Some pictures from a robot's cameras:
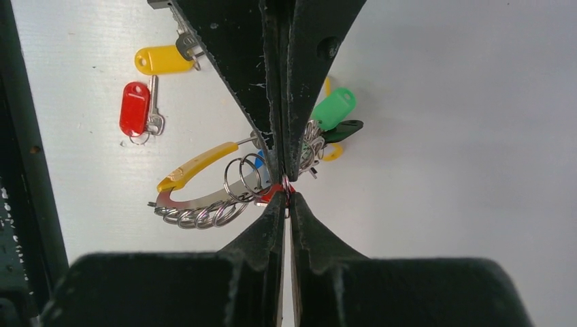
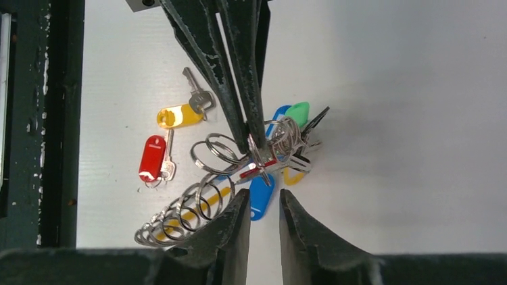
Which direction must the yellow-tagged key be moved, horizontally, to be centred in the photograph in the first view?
Right
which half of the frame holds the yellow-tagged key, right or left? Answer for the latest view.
Left
